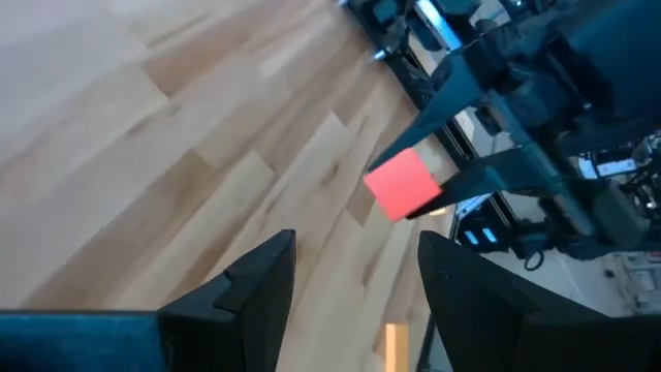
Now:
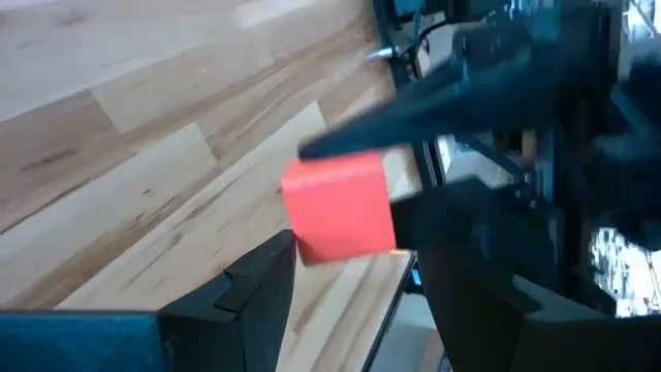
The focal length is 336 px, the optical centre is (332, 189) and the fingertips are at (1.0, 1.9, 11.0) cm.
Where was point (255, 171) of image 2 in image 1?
[302, 172]
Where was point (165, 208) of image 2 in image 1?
[249, 209]
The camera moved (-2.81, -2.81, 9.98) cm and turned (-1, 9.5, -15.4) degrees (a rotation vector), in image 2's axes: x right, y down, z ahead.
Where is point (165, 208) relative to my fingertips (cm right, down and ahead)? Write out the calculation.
Same point in image 1: (249, 209)
Lens distortion: small
With the camera's turn undone = (249, 209) rotated by (1, -9.5, 15.4) degrees = (186, 172)
Shift in y = 172 − 208 = -36 px
Pixels from centre = 172 − 189 = -17 px
Depth = (focal length × move down − pixels from centre × move ahead) ÷ shift = (336 × (-2.81) − (-17) × 9.98) ÷ (-36) = (-944.16 − (-169.66)) ÷ (-36) = -774.5 ÷ (-36) = 21.5 cm
Right of the camera = (x − centre x) × depth ÷ focal length = (165 − 332) × 21.5 ÷ 336 = -10.7 cm
Down from the camera = (y − centre y) × depth ÷ focal length = (208 − 189) × 21.5 ÷ 336 = 1.2 cm
Offset = (right, down, depth) − fingertips = (-10.7, 1.2, 21.5) − (1.0, 1.9, 11.0) = (-11.7, -0.7, 10.5) cm
Between the fingers? no
